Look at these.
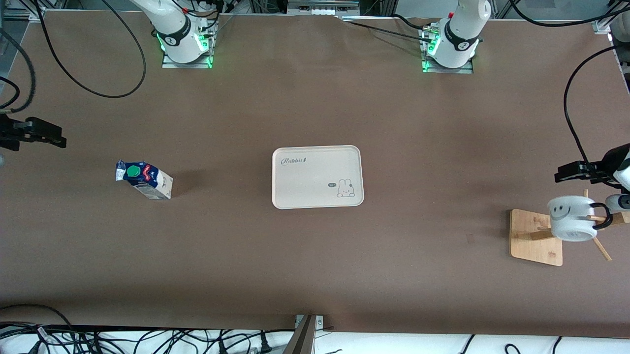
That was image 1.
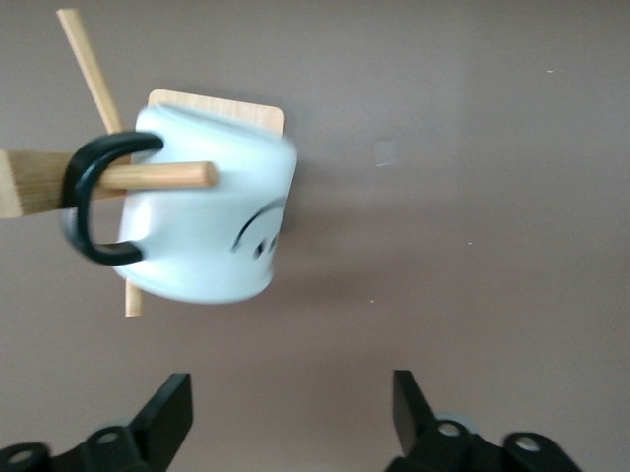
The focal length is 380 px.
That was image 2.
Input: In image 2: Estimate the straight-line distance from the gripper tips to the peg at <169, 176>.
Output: 10.1 centimeters.
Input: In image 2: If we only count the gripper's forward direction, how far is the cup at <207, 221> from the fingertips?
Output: 2.3 centimeters.
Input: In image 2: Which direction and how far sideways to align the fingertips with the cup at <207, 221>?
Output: 4.2 centimeters to the left.
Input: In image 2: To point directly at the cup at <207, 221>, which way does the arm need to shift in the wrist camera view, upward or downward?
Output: Up.
